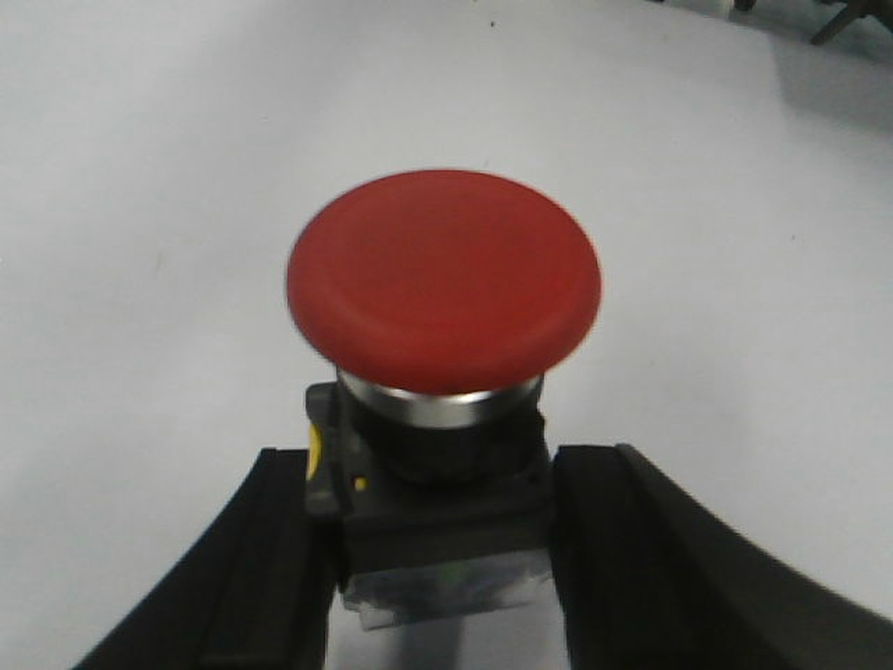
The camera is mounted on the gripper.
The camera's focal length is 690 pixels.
**Question:** How much jaw opening does the red push button require?
**Answer:** 1.5 in

